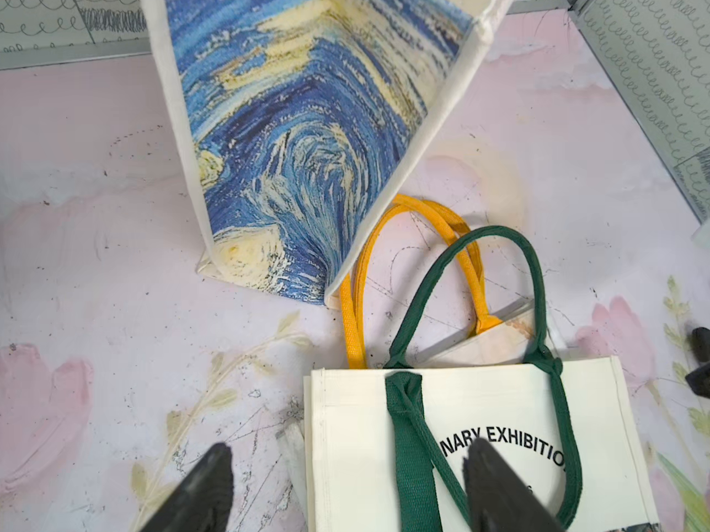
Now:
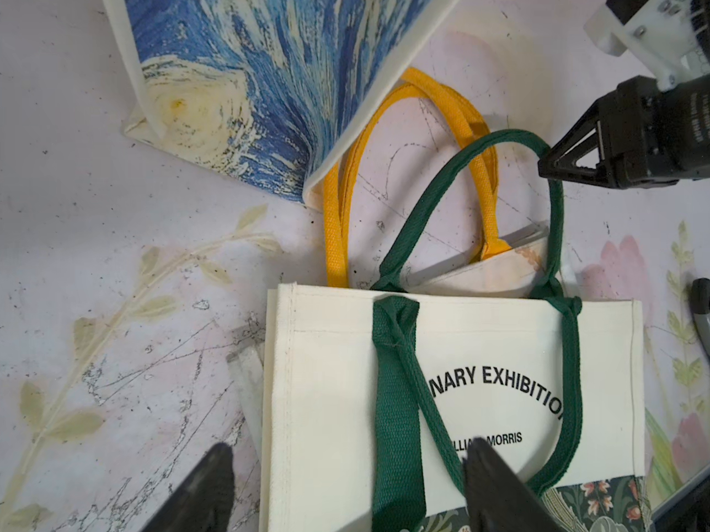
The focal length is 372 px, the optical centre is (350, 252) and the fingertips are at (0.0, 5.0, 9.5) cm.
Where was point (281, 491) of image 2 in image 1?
out of view
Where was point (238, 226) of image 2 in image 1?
[279, 329]
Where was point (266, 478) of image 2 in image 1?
out of view
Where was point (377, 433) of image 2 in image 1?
[399, 488]
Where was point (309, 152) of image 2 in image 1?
[326, 269]
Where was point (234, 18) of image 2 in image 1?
[268, 201]
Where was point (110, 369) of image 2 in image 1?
[191, 450]
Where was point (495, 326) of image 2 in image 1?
[491, 390]
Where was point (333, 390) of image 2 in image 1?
[359, 452]
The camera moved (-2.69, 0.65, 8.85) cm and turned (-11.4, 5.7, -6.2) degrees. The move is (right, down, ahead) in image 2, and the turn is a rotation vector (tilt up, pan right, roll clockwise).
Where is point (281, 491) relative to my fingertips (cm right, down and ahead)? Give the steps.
Match in image 1: out of view, so can't triangulate
Depth ≈ 22.9 cm
Right of the camera ≈ -4.2 cm
Down from the camera ≈ 13.8 cm
From the fingertips = (right, down, depth) - fingertips = (-4.2, 13.8, 22.9) - (0.0, 5.0, 9.5) = (-4.2, 8.8, 13.4) cm
Between the fingers? no
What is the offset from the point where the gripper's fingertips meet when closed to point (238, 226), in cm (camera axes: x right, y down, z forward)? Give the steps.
Match in image 1: (279, 329)
Lens distortion: small, but non-square pixels can throw off triangulation
Depth ≈ 27.7 cm
Right of the camera = (x - centre x) · depth / focal length = (238 - 350) · 27.7 / 372 = -8.3 cm
Down from the camera = (y - centre y) · depth / focal length = (226 - 252) · 27.7 / 372 = -1.9 cm
From the fingertips = (right, down, depth) - fingertips = (-8.3, -1.9, 27.7) - (0.0, 5.0, 9.5) = (-8.3, -6.9, 18.2) cm
Between the fingers? no
